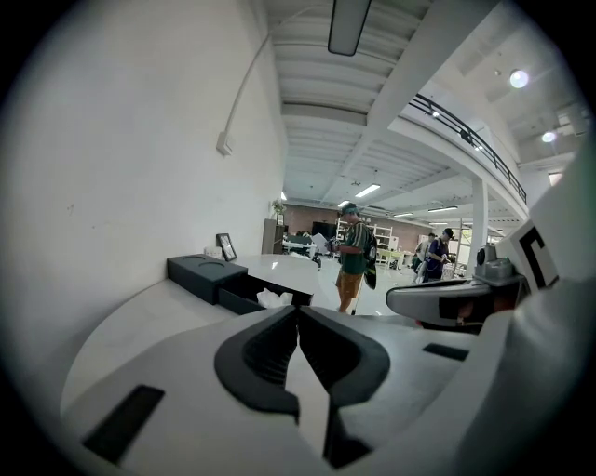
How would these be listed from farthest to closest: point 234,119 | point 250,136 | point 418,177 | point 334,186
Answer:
1. point 334,186
2. point 418,177
3. point 250,136
4. point 234,119

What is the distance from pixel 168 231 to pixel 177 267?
0.408 feet

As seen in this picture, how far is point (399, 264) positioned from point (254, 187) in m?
5.22

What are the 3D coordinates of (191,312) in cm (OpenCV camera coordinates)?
(-24.4, 17.3, 25.5)

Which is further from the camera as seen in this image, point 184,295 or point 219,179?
point 219,179

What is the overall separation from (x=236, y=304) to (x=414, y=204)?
574.1 centimetres

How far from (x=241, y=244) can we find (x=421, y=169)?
3689 millimetres

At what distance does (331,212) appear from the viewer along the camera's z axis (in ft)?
14.30

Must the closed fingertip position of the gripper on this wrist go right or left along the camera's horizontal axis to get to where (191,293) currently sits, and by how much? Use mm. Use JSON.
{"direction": "left", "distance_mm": 310}

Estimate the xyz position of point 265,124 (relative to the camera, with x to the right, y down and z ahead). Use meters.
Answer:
(-0.281, -1.012, 1.032)

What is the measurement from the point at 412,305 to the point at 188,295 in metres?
0.47

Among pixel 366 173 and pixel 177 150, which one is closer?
pixel 177 150

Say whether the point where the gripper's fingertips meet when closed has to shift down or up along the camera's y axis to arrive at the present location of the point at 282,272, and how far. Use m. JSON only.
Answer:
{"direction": "down", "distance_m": 0.119}

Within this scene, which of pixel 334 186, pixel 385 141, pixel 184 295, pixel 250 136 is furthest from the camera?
pixel 334 186

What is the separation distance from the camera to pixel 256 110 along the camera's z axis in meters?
0.79

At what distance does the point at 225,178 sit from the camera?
66.1 centimetres

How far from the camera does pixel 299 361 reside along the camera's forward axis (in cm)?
19.3

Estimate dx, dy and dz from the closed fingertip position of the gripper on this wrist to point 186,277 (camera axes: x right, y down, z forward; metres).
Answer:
(-0.322, 0.060, 0.221)

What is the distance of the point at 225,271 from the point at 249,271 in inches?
9.66

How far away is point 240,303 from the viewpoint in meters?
0.29

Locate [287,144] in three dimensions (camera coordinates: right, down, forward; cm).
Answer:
(-18.8, -170.3, 228.3)

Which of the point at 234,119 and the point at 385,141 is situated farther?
the point at 385,141

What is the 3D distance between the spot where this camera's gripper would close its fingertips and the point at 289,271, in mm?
634

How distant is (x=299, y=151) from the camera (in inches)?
105.00

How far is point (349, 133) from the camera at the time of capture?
6.307 ft

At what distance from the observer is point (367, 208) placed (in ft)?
14.38

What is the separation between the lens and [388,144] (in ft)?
6.28
